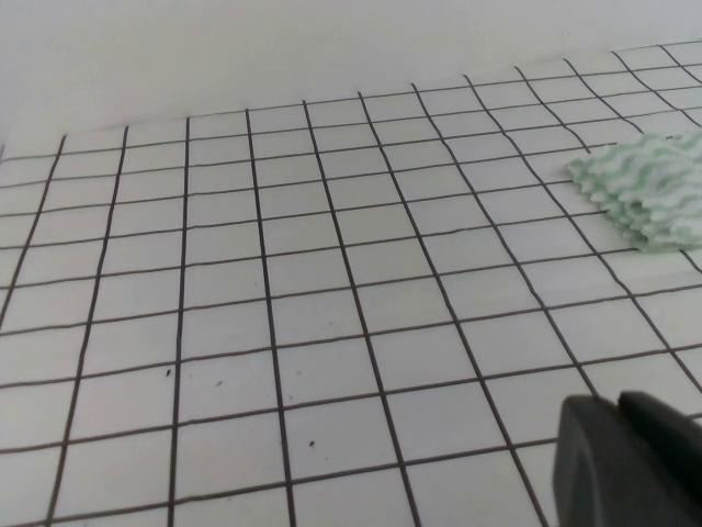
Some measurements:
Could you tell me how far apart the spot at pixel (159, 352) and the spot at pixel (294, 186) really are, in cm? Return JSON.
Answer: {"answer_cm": 17.0}
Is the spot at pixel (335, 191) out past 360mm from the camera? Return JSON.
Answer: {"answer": true}
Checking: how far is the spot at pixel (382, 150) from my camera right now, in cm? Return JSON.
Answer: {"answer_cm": 49.8}
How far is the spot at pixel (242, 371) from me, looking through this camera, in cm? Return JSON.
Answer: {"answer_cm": 33.1}
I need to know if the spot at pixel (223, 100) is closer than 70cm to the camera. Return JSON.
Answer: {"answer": true}
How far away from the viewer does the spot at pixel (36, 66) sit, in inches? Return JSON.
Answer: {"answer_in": 19.6}
